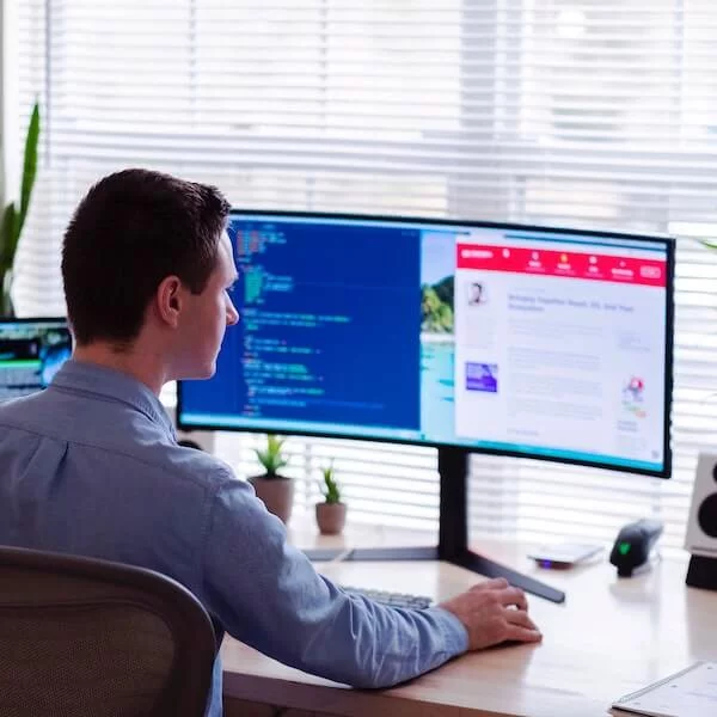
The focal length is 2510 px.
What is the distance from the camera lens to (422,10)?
505cm

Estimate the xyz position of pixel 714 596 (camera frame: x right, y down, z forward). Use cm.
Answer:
(56, 38, 397)

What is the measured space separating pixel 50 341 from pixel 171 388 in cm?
97

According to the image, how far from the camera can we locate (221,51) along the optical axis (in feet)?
17.7

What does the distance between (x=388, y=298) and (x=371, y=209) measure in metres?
1.11

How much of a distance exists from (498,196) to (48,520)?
235cm

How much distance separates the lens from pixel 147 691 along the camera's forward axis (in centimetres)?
251

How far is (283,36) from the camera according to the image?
5276 millimetres

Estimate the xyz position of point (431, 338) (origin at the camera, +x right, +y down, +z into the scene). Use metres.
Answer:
(0.12, -0.03, 4.11)

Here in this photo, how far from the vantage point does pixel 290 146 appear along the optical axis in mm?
5313

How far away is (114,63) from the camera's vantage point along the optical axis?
5589 millimetres

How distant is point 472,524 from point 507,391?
1.15 meters

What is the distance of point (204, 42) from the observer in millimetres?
5397

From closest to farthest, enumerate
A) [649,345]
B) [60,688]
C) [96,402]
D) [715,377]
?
[60,688] < [96,402] < [649,345] < [715,377]

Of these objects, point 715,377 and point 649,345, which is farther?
point 715,377

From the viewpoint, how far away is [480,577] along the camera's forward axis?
4.08 meters

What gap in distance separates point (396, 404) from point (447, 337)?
0.17 meters

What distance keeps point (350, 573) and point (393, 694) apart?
36.8 inches

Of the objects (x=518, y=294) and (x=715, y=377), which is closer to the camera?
(x=518, y=294)

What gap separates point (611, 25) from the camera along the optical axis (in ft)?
15.7

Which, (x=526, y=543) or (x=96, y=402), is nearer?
(x=96, y=402)

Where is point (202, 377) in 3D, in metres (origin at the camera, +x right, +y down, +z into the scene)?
(-0.20, 0.02, 3.23)

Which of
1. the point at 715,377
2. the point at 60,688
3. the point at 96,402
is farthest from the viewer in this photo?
the point at 715,377
